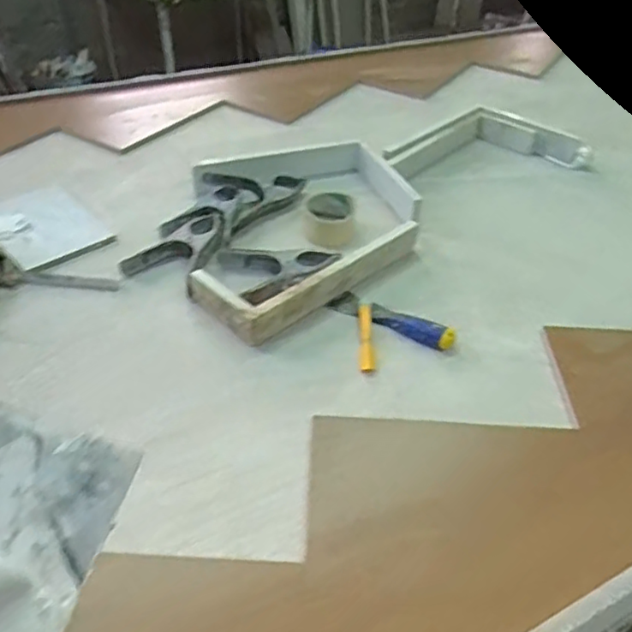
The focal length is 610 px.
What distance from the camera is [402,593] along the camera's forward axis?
51.2 centimetres

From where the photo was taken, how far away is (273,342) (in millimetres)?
733

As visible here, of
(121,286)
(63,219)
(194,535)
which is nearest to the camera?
(194,535)

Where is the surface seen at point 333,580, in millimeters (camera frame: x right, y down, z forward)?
(15, 223, 518)

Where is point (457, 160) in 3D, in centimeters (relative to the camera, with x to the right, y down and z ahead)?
(25.3, -27.7, 109.3)

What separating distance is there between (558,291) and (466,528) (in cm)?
39.8

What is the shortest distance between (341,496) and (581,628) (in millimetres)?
221

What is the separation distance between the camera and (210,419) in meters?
0.652

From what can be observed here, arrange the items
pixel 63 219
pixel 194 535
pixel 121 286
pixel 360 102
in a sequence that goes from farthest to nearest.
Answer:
pixel 360 102, pixel 63 219, pixel 121 286, pixel 194 535

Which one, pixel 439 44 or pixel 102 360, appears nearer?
pixel 102 360

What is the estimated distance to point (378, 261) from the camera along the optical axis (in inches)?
33.77

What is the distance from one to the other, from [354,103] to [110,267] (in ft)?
2.054

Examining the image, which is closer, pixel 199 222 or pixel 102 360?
pixel 102 360

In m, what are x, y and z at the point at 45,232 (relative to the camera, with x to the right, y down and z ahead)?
(-0.393, -0.121, 0.892)

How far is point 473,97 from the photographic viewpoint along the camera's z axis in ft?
4.314

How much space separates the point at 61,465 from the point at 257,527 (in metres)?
0.249

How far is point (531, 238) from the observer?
3.039ft

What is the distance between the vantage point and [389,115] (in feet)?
3.934

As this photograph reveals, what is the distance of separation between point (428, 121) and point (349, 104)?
158 millimetres

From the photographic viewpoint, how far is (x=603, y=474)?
2.001 feet

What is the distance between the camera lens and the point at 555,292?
824 millimetres

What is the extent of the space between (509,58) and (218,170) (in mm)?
870

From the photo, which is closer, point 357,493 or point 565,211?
point 357,493
